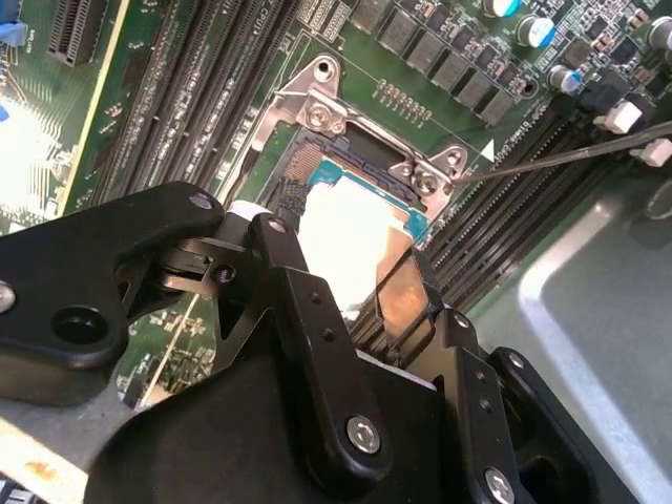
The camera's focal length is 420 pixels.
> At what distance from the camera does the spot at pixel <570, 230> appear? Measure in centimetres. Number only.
17.2
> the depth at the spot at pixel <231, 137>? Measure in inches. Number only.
5.6
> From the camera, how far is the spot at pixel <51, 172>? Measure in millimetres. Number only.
148
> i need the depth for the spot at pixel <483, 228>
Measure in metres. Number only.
0.169
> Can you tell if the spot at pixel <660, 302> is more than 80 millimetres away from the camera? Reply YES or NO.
YES
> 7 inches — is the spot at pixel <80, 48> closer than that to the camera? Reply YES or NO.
YES
